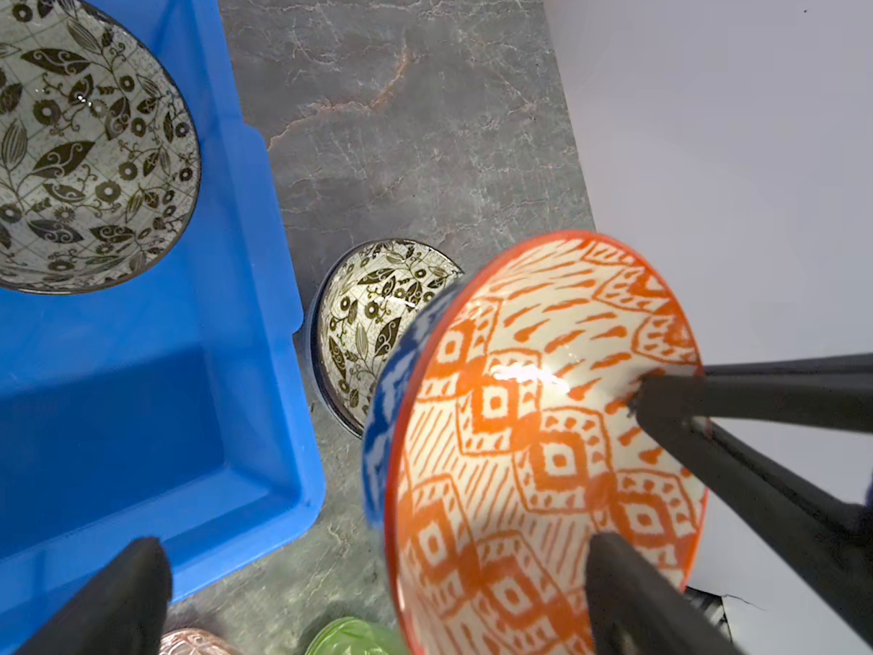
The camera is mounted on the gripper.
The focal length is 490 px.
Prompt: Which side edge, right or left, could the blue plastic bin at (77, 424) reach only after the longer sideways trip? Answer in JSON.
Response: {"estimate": "right"}

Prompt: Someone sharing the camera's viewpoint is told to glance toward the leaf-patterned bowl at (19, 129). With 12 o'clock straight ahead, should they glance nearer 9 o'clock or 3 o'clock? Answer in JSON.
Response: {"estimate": "9 o'clock"}

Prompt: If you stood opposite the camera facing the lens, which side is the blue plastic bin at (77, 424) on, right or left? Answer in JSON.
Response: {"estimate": "right"}

